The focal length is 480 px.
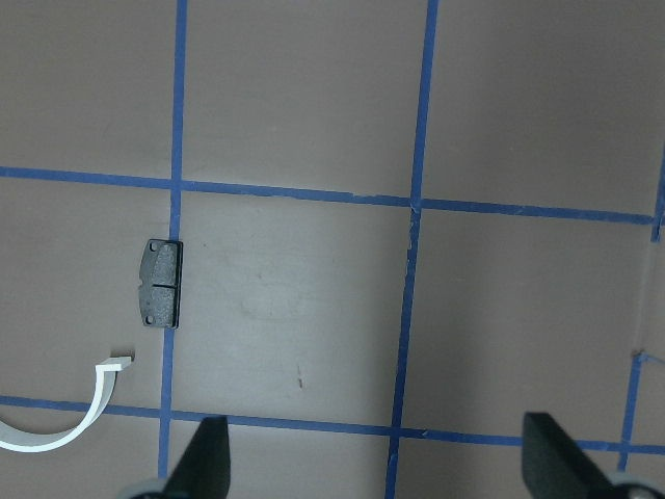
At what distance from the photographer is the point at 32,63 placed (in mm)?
472

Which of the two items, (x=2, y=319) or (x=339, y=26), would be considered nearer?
(x=339, y=26)

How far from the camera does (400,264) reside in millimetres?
489

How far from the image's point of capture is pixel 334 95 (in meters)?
0.473

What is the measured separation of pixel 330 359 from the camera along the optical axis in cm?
49.9

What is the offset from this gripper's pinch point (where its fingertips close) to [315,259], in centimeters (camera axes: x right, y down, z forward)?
(-3.3, -4.9, 32.9)

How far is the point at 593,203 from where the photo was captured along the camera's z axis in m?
0.481

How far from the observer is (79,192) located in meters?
0.485

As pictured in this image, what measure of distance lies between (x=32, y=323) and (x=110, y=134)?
0.213 m

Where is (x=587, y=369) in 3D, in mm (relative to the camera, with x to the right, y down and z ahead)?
(261, 122, 498)

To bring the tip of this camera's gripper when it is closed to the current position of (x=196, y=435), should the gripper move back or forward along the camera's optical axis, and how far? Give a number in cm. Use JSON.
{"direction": "back", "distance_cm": 2.8}

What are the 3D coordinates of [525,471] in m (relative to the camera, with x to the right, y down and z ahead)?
(0.057, 0.066, 0.143)

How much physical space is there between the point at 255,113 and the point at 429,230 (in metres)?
0.208

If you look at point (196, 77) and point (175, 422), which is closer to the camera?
point (196, 77)

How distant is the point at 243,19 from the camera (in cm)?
46.6

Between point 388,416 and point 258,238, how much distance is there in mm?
229

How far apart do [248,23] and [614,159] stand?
0.383 metres

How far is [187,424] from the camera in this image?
1.666 feet

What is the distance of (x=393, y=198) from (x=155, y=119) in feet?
0.815

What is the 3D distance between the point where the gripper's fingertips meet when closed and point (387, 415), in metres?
0.365

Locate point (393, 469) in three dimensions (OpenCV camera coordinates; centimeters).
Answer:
(6.1, 23.1, 51.1)

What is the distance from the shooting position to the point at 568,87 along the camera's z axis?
18.52 inches

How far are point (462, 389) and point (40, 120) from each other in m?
0.507

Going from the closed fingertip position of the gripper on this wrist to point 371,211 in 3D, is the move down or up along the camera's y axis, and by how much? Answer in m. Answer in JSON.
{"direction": "up", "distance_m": 0.098}

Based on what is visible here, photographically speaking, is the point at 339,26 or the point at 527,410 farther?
the point at 527,410
